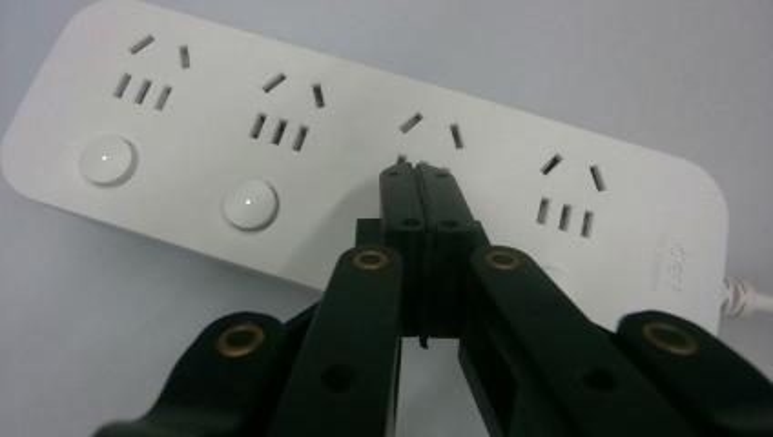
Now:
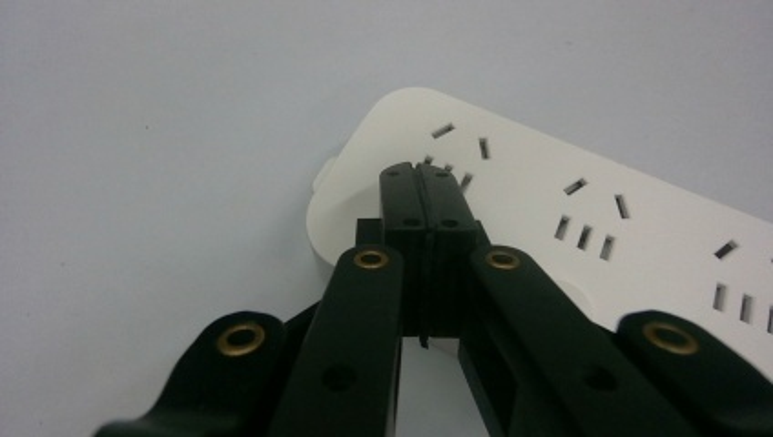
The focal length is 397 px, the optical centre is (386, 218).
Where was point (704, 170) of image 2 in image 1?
[459, 45]
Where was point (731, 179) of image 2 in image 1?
[483, 51]
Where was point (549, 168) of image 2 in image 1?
[251, 68]
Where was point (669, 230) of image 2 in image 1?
[362, 112]
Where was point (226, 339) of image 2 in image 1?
on the gripper
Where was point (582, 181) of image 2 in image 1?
[284, 76]
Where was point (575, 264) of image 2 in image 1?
[269, 159]
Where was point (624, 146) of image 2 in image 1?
[383, 32]
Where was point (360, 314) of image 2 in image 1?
on the gripper
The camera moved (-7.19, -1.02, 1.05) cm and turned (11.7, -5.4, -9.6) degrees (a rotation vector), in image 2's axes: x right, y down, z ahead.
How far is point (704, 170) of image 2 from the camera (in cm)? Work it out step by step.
In image 1: (459, 45)
Lens distortion: small
Corrected for the turn = (459, 45) rotated by (-11.7, 5.4, 9.6) degrees = (513, 148)
Shift in x = 513 - 704 = -191 px
Pixels from centre = 513 - 386 = 127 px
Depth = (focal length * move right - pixels from centre * move ahead) / shift = (397 * (-7.19) - 127 * 1.05) / (-191) = (-2854.43 - 133.35) / (-191) = -2987.78 / (-191) = 15.6 cm
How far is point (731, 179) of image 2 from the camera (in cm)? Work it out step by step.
In image 1: (483, 51)
Lens distortion: small
Corrected for the turn = (483, 51) rotated by (-11.7, 5.4, 9.6) degrees = (536, 157)
Shift in x = 536 - 731 = -195 px
Pixels from centre = 536 - 386 = 150 px
Depth = (focal length * move right - pixels from centre * move ahead) / shift = (397 * (-7.19) - 150 * 1.05) / (-195) = (-2854.43 - 157.5) / (-195) = -3011.93 / (-195) = 15.4 cm
